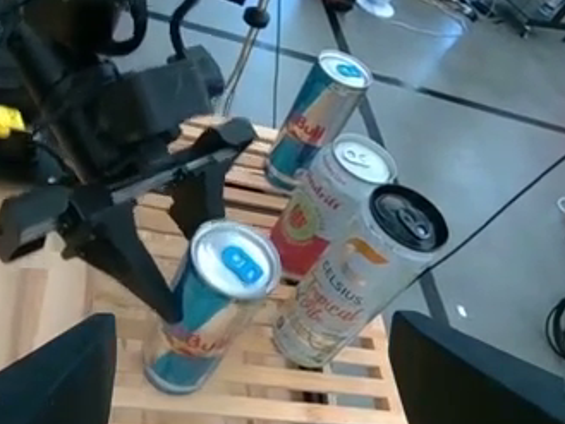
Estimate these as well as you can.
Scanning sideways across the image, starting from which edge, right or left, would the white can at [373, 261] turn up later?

Left

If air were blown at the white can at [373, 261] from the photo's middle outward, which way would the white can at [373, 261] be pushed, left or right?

Right

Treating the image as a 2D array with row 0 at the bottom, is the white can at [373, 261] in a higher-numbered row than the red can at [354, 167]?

No

